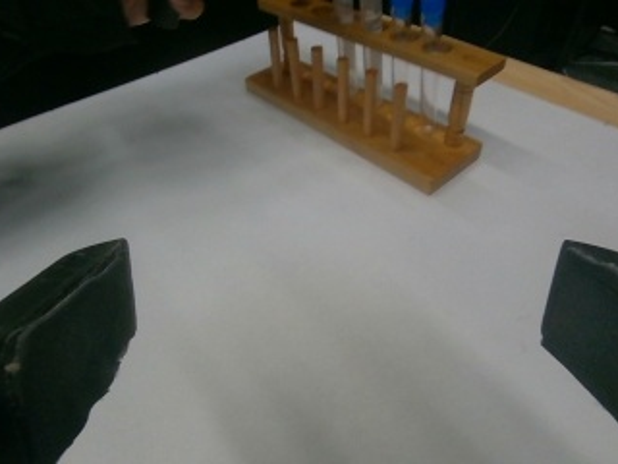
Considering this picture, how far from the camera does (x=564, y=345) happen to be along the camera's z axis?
8.3 cm

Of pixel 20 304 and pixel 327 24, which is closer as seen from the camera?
pixel 20 304

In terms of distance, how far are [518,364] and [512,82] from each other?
36.0 cm

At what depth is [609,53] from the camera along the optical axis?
1734mm

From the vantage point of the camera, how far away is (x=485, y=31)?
4.660 ft

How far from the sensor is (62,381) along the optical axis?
2.47 inches

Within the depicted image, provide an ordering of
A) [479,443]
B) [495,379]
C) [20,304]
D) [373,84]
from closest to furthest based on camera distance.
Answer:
[20,304] → [479,443] → [495,379] → [373,84]

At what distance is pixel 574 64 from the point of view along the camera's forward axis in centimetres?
167.3

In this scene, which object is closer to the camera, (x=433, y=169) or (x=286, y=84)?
(x=433, y=169)

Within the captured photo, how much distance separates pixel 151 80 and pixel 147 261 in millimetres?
282

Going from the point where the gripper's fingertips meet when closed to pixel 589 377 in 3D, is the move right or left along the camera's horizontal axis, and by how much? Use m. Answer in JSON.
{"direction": "right", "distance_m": 0.046}

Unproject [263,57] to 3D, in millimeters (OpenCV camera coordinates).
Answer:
(-55, -211, 504)

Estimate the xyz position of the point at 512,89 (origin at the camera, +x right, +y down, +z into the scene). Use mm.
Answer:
(203, -141, 423)

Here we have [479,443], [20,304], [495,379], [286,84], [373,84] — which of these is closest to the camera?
[20,304]

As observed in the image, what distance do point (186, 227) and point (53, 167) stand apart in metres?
0.164

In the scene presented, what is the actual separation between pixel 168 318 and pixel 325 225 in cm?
12.6

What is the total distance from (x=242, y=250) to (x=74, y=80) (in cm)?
34.8

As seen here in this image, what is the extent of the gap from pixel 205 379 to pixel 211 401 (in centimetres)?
1.3

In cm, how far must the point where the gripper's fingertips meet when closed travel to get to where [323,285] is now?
16.2

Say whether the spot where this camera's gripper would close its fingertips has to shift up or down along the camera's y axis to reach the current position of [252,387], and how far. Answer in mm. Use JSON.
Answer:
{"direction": "down", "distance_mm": 77}

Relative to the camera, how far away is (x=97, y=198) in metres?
0.343

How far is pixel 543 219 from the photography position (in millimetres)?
304

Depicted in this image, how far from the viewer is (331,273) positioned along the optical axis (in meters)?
0.279

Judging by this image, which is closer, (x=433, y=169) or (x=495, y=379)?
(x=495, y=379)

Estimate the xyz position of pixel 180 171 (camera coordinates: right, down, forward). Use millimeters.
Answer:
(-112, -53, 363)

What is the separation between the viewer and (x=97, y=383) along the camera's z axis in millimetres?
72

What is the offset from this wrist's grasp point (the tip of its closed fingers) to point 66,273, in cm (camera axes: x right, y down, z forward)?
(-4.7, -0.1, -4.2)
